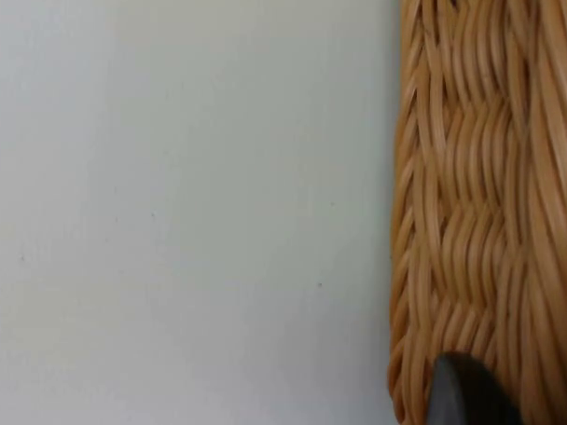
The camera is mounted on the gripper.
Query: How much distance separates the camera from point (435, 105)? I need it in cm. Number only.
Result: 15.0
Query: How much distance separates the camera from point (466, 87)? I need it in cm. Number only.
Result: 14.5
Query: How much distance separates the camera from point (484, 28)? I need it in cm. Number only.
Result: 14.2
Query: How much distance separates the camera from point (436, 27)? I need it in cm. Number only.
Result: 15.6
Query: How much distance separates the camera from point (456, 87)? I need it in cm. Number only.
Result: 14.6
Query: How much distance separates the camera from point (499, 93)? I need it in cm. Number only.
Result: 13.7
